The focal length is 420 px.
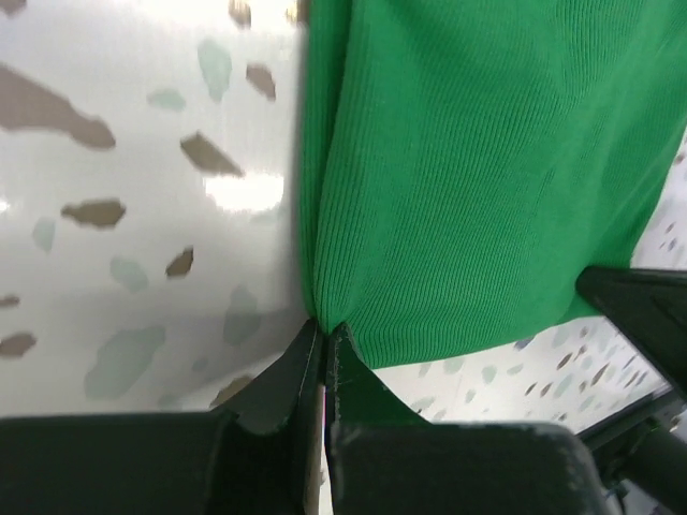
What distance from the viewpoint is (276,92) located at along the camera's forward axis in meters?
0.113

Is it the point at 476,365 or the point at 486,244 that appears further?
the point at 476,365

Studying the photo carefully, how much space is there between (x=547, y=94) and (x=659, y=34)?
0.259 ft

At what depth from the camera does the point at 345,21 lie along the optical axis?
11.3 centimetres

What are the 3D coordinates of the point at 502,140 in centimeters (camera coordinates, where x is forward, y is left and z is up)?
(15.1, -5.5, 4.4)

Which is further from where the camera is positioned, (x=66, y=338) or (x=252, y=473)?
(x=66, y=338)

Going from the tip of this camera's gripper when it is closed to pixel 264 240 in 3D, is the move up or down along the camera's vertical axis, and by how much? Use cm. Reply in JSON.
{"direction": "up", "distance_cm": 3.1}

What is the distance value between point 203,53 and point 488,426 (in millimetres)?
104

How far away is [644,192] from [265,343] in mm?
208

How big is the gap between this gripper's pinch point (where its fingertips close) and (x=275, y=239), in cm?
3.9

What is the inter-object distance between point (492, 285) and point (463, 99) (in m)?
0.082

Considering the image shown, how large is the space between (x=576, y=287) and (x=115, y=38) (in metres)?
0.227

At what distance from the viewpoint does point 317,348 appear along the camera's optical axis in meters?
0.117

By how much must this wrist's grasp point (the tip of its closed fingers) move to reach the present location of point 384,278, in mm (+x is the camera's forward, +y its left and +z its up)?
(6, -21, 18)

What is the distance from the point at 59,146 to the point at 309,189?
2.50 inches

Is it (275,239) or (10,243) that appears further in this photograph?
(275,239)

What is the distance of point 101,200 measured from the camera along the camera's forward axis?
0.334 ft

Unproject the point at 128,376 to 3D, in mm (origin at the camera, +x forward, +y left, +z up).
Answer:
(123, 66, -34)

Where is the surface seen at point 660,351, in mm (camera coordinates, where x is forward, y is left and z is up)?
(202, -151, -44)

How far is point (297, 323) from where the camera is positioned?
0.487 ft

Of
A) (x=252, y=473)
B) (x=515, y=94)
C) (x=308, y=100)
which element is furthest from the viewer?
(x=515, y=94)

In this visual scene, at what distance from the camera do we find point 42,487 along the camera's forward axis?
0.030 meters

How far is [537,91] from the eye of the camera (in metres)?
0.146

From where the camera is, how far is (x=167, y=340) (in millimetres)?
126

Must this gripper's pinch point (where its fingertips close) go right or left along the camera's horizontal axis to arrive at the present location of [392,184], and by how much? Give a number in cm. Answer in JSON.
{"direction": "right", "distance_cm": 2.2}

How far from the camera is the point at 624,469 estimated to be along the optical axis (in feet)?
1.268

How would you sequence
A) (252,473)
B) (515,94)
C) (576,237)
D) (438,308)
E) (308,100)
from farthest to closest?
1. (576,237)
2. (438,308)
3. (515,94)
4. (308,100)
5. (252,473)
